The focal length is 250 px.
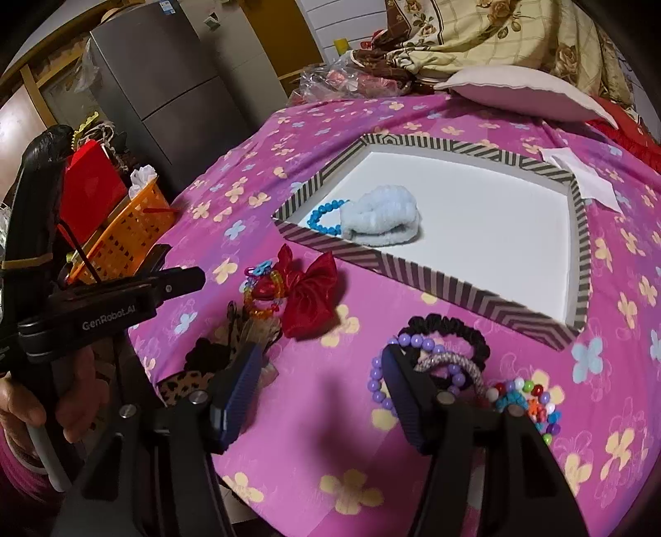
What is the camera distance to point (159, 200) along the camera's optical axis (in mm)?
470

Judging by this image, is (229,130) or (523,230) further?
(229,130)

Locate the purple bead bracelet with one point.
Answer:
[378,380]

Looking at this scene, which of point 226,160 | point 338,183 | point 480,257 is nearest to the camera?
point 480,257

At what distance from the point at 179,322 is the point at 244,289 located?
112 mm

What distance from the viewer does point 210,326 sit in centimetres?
27.1

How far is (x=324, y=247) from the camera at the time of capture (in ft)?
0.848

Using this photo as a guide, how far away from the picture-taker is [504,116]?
34.7 centimetres

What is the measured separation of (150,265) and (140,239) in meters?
0.109

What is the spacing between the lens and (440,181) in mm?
279

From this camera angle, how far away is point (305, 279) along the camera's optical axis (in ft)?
0.771

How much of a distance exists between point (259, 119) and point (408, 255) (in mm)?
1768

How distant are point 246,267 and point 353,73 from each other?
0.882m

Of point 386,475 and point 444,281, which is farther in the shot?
point 444,281

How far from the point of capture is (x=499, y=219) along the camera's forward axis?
214mm

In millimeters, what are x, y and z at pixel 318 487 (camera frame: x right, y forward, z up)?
(0, 138, -148)

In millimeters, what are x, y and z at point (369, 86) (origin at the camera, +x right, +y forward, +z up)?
(178, 680, 689)

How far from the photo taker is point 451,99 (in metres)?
0.430
